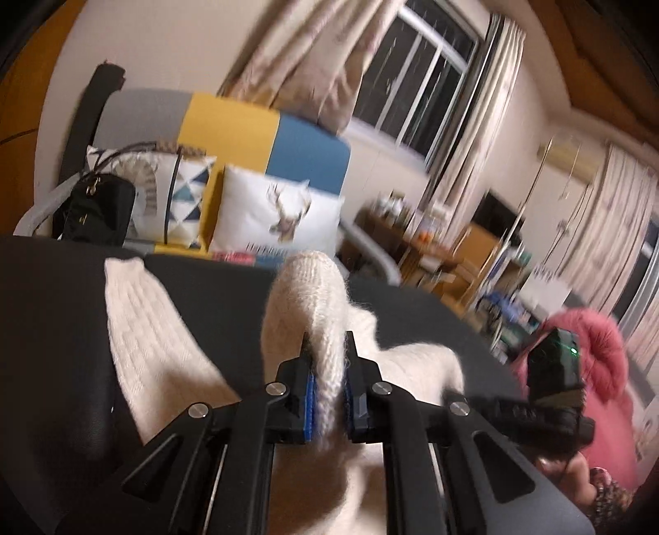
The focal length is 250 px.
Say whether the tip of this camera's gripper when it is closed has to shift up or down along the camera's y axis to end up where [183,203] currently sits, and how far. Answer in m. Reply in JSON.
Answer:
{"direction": "up", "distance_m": 0.276}

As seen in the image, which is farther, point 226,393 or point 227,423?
point 226,393

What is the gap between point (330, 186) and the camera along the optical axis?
3.666 ft

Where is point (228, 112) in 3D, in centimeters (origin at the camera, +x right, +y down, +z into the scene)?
(-37.6, -64.1, 79.6)

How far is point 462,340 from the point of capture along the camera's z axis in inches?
23.82

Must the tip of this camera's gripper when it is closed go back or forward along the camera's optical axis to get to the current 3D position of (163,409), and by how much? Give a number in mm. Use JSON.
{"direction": "forward", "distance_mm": 70}

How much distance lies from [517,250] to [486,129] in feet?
4.381

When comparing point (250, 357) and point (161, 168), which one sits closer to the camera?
point (250, 357)

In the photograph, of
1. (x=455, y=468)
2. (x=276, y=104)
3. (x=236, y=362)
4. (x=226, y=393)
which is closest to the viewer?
(x=455, y=468)

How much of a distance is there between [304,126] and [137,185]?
0.730 metres

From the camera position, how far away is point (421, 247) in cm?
127.7

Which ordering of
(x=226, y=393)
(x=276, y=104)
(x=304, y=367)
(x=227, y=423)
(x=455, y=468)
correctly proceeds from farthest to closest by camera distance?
1. (x=276, y=104)
2. (x=226, y=393)
3. (x=304, y=367)
4. (x=227, y=423)
5. (x=455, y=468)

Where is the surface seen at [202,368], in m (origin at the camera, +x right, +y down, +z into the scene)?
(-0.151, 0.114, 0.274)

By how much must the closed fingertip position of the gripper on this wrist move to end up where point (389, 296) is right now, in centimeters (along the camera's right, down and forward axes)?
(17.1, 2.1, 52.8)

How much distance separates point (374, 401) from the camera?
78 mm

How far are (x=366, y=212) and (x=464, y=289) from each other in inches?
50.78

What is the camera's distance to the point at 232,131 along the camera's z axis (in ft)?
2.694

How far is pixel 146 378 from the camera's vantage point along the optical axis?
8.66 inches

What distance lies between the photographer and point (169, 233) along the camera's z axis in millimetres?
746

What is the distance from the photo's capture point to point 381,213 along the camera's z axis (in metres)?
1.520

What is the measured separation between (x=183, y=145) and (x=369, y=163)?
1.103 m

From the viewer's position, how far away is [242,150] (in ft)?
2.838

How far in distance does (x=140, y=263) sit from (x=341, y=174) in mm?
980

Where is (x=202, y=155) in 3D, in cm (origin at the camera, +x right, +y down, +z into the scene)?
(-42.9, -42.3, 75.1)

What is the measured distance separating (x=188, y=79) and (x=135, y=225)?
733 millimetres

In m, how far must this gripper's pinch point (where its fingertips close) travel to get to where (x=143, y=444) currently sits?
0.230

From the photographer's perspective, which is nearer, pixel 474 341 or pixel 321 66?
pixel 474 341
